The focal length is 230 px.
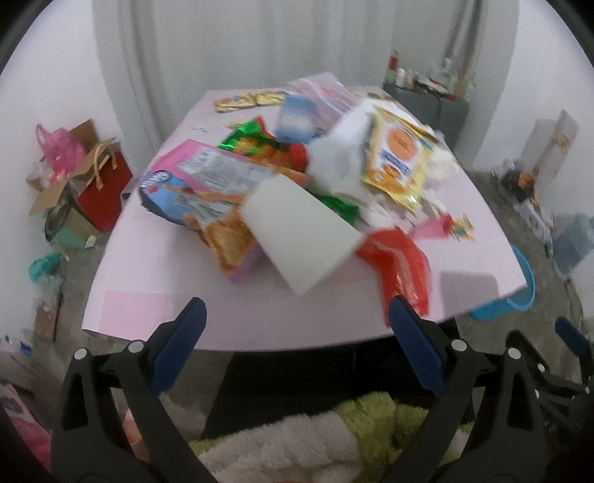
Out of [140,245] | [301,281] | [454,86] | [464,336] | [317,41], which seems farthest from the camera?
[454,86]

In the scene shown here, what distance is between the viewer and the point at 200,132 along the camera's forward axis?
38.4 cm

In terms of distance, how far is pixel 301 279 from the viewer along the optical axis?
0.482ft

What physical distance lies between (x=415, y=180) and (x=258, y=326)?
0.711ft

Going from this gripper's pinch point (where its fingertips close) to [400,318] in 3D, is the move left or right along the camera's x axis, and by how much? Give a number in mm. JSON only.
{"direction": "right", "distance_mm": 47}

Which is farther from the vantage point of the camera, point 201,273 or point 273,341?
point 201,273

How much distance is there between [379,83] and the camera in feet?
3.084

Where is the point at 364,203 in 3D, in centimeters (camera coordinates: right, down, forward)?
(7.1, -3.5, 23.9)

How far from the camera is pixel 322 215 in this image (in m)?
0.151

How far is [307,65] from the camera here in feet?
2.860

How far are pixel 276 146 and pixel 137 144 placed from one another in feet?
3.502

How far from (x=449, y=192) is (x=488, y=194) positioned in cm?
125.7

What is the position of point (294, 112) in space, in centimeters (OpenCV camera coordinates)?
(-0.5, -15.6, 25.7)

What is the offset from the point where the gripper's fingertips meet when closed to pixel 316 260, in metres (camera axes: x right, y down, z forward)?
(0.012, -0.020, 0.012)

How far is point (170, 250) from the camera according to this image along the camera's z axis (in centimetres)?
21.0

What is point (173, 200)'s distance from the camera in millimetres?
197

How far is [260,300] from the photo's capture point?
183 mm

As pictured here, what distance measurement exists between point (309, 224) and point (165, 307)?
0.477ft

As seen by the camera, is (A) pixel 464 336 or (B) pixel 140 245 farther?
(A) pixel 464 336

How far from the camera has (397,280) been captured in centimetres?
18.8

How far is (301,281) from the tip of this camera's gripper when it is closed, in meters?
0.017

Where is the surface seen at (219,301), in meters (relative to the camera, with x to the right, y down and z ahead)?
(-0.067, 0.055, 0.180)

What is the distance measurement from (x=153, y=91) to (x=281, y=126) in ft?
3.477

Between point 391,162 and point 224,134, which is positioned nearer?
point 391,162

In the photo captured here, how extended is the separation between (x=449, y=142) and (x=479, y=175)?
366 millimetres

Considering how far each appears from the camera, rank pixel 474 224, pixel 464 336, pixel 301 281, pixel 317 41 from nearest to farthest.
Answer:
pixel 301 281 → pixel 474 224 → pixel 464 336 → pixel 317 41

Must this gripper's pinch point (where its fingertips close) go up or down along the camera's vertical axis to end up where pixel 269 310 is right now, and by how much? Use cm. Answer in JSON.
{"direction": "down", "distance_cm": 2.5}
